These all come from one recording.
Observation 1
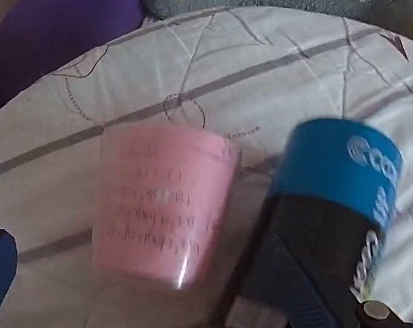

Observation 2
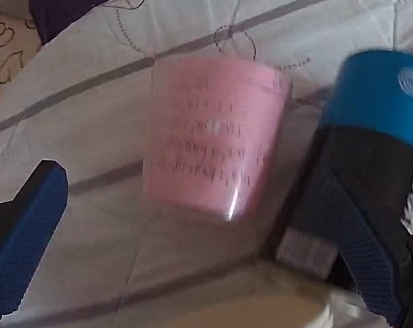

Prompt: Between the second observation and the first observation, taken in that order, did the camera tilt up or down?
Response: up

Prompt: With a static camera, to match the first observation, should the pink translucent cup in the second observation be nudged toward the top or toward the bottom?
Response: toward the bottom

